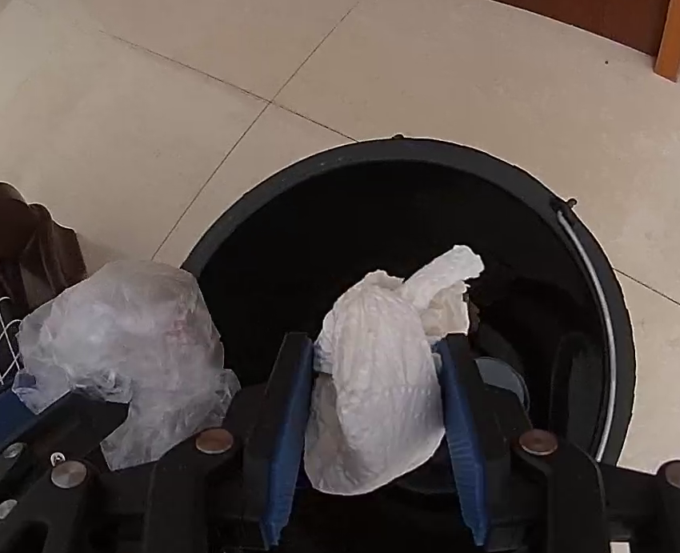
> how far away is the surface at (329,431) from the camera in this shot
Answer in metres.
About 0.103 m from the camera.
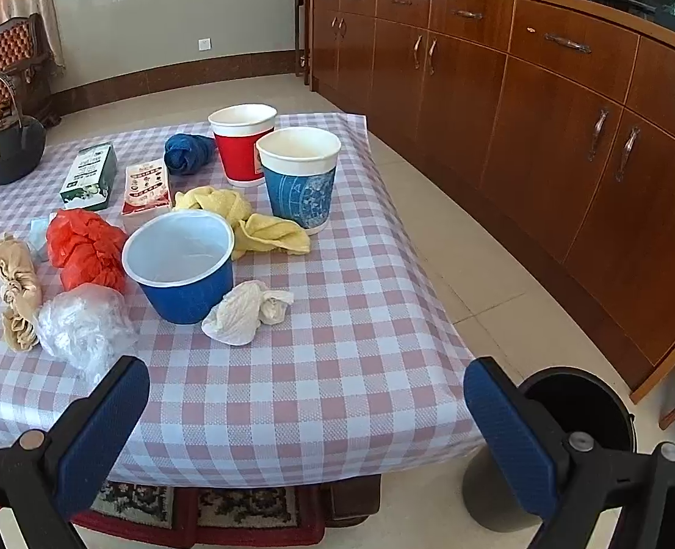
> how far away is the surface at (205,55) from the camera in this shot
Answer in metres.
About 2.203 m from the camera.
